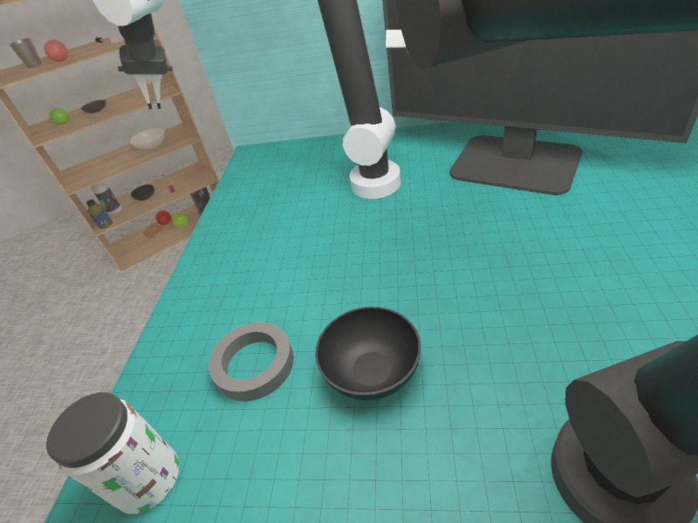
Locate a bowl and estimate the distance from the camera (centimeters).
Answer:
(368, 353), 58.2 centimeters

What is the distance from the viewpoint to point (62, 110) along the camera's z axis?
61.81 inches

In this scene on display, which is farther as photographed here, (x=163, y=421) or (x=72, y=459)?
(x=163, y=421)

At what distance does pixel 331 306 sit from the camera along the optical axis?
0.659 m

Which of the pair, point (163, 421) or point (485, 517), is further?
point (163, 421)

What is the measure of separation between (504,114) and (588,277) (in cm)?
34.6

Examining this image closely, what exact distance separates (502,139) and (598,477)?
2.290 feet

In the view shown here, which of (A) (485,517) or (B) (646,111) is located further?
(B) (646,111)

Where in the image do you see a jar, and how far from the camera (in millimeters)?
[113,452], 410 millimeters

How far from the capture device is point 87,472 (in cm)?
40.2

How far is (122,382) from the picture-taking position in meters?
0.615

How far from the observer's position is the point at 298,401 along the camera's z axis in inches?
21.65

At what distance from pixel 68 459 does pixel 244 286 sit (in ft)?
1.199

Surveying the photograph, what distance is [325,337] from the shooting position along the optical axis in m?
0.564

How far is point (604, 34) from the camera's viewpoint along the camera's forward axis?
24.9cm

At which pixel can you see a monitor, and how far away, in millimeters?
[551,98], 742 millimeters

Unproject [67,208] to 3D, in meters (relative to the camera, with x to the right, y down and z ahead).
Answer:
(-1.490, -0.280, 2.312)

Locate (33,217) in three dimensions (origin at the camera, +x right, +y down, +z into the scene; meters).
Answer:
(-1.620, -0.226, 2.242)

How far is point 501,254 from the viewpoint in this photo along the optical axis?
2.243ft

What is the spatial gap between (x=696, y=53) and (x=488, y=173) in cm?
33.7
